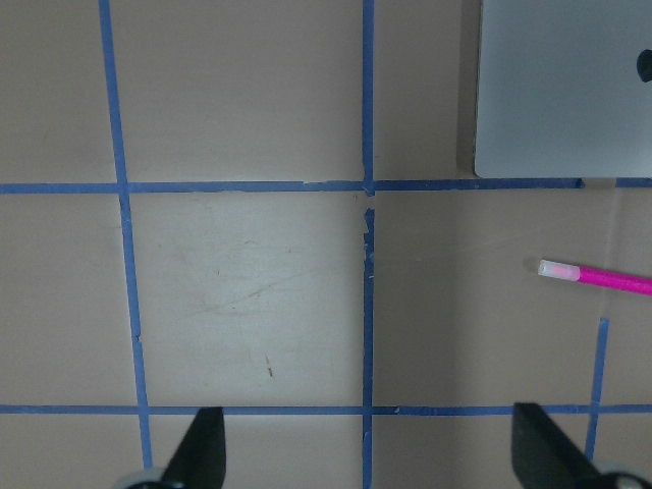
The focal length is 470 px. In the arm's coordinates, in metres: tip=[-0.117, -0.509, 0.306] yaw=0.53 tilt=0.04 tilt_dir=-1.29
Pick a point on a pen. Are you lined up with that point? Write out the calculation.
Pen: pixel (596, 275)
Spot straight below the gripper: (346, 254)
Gap right in the image ≈ 0.248 m
Gap up in the image ≈ -0.025 m
Image right, in the arm's axes = (cos(yaw), sin(yaw)) = (cos(0.53), sin(0.53)) = (0.863, 0.506)
Image up, in the arm's axes = (-sin(yaw), cos(yaw)) = (-0.506, 0.863)
Move = gap right × image right + gap up × image up = 0.248 × (0.863, 0.506) + (-0.025) × (-0.506, 0.863) = (0.227, 0.104) m
Target = tip + move = (-0.117, -0.509) + (0.227, 0.104) = (0.110, -0.405) m
Length of the move = √(0.227² + 0.104²) = 0.250 m
Lined up (within 0.02 m)? 0.250 ≥ 0.02, so no
